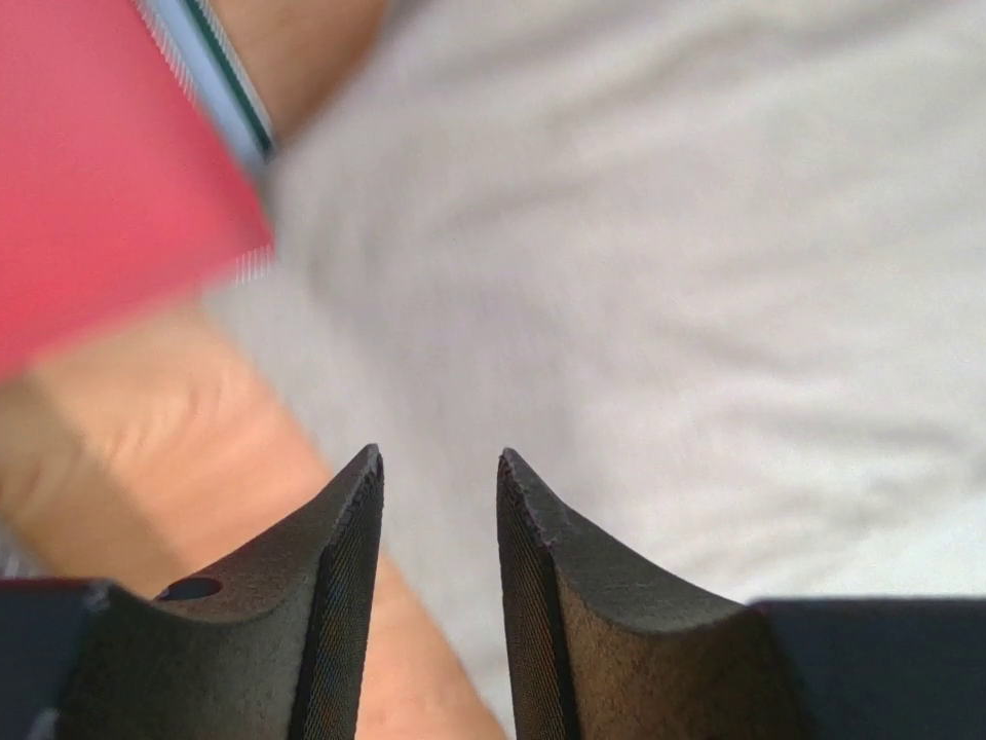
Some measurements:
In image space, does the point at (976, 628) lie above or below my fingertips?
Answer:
In the image, the point at (976, 628) is below the fingertips.
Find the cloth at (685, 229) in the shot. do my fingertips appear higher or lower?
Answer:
The fingertips are lower in the shot.
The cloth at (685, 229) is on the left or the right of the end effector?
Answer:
For the cloth at (685, 229), it's right.
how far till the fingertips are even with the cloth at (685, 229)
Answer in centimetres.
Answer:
About 12.3cm, forward only.
